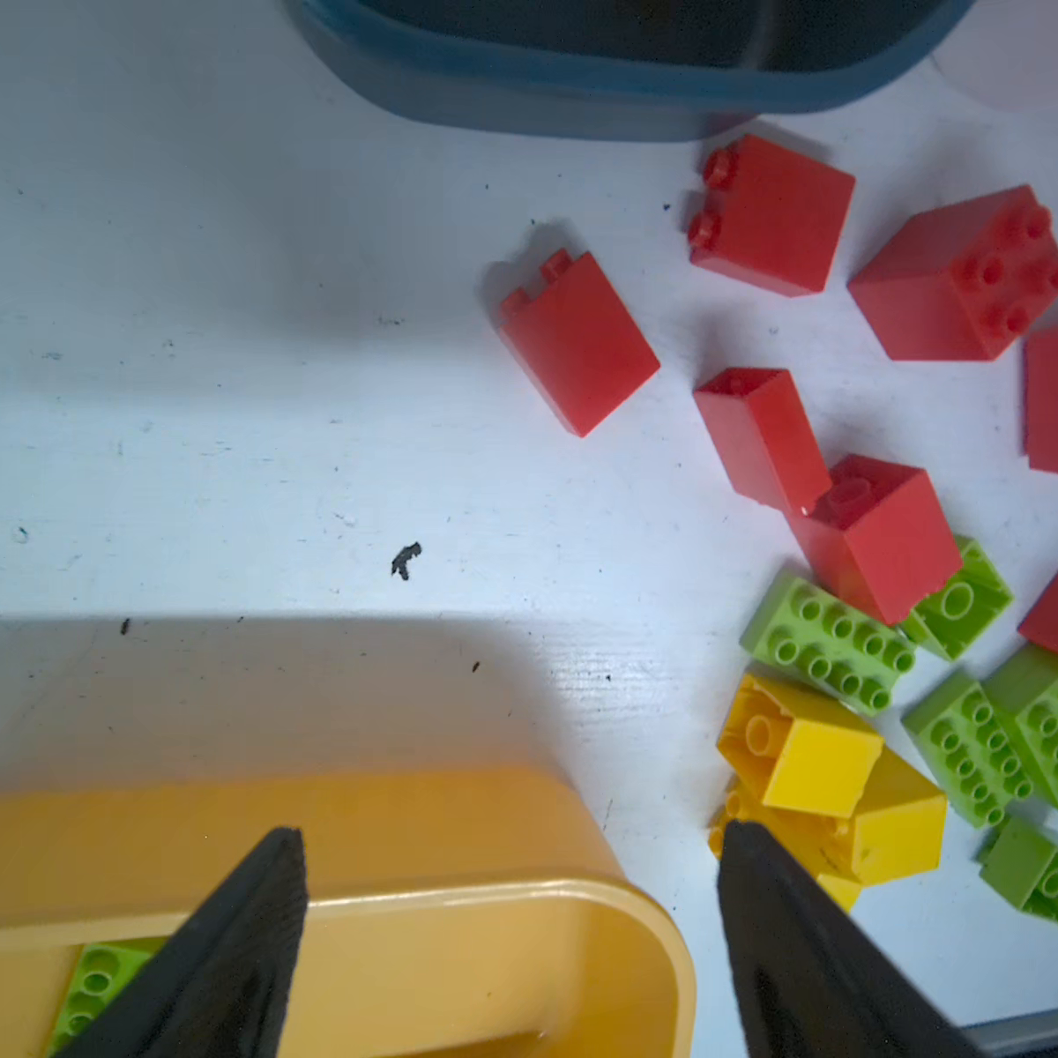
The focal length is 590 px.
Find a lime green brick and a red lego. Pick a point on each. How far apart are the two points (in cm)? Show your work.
Lime green brick: at (813, 637), depth ≈ 21.8 cm
Red lego: at (965, 277), depth ≈ 16.6 cm
Offset in the image plane ≈ 10.5 cm
Depth offset = 21.8 - 16.6 = 5.2 cm
Total distance = sqrt(offset in the image plane^2 + depth offset^2) = sqrt(10.5^2 + 5.2^2) = 11.7 cm
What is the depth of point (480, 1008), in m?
0.235
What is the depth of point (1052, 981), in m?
0.308
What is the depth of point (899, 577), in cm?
19.3
